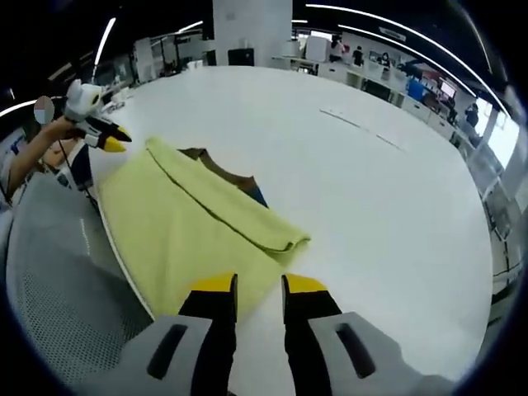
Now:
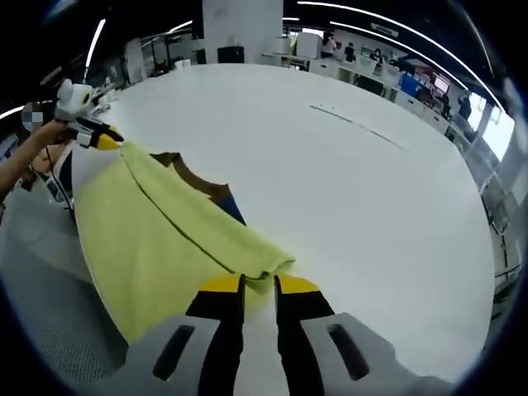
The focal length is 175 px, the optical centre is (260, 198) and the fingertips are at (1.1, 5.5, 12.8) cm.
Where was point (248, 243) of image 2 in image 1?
[273, 223]
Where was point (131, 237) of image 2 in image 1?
[163, 221]
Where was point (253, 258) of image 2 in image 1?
[277, 234]
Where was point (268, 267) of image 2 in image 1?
[291, 240]
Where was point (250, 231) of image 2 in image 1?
[273, 213]
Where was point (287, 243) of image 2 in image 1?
[304, 226]
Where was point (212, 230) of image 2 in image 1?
[241, 213]
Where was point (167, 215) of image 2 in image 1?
[199, 201]
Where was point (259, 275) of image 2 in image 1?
[284, 246]
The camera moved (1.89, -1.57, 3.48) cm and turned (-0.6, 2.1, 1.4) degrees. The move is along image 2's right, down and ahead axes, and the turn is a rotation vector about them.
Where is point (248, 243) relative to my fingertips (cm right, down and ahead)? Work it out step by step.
In image 1: (273, 223)
Lens distortion: small
Without the rotation = (273, 223) rotated by (0.6, -2.1, -1.4) degrees = (267, 221)
Shift in y = 221 - 243 = -22 px
Pixels from centre = 221 - 198 = 23 px
Depth = (focal length * move down - pixels from centre * move ahead) / shift = (175 * (-1.57) - 23 * 3.48) / (-22) = (-274.75 - 80.04) / (-22) = -354.79 / (-22) = 16.1 cm
Right of the camera = (x - centre x) * depth / focal length = (248 - 260) * 16.1 / 175 = -1.1 cm
Down from the camera = (y - centre y) * depth / focal length = (243 - 198) * 16.1 / 175 = 4.1 cm
Offset = (right, down, depth) - fingertips = (-1.1, 4.1, 16.1) - (1.1, 5.5, 12.8) = (-2.2, -1.4, 3.3) cm
Between the fingers? no
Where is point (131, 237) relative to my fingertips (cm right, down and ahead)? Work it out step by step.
In image 1: (163, 221)
Lens distortion: too large to triangulate
Depth by eye ≈ 15.8 cm
Right of the camera ≈ -14.9 cm
Down from the camera ≈ 4.4 cm
Offset = (right, down, depth) - fingertips = (-14.9, 4.4, 15.8) - (1.1, 5.5, 12.8) = (-16.0, -1.1, 3.0) cm
Between the fingers? no
